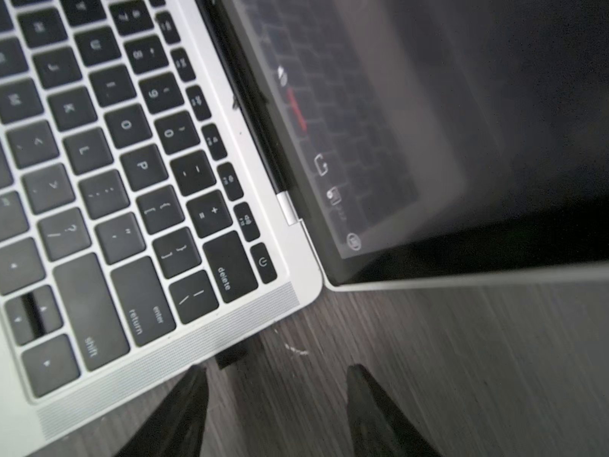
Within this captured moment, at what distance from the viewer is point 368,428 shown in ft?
0.251

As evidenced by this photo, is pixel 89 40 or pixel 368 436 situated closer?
pixel 368 436

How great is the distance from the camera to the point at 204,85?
117mm

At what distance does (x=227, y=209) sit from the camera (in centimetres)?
11.3

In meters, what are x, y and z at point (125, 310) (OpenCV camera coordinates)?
(-0.073, 0.031, 0.097)

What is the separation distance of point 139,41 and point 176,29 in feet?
0.057

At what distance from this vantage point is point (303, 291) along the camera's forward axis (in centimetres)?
11.7

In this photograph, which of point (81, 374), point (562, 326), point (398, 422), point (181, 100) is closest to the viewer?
point (398, 422)

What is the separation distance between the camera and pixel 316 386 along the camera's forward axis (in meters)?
0.119

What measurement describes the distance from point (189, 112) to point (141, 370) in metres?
0.106

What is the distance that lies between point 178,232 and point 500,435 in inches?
7.52

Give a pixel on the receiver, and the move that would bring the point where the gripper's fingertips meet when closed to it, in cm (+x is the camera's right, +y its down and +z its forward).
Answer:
(238, 351), offset (-2.1, -0.1, 1.5)

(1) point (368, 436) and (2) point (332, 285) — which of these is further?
(2) point (332, 285)

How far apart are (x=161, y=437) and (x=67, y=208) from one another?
0.091 meters

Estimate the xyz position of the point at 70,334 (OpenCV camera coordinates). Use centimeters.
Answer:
(-9.2, 3.9, 9.2)

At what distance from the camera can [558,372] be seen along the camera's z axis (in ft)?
0.529

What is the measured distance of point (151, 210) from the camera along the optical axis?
10.4 centimetres

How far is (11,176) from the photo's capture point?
9.1 cm
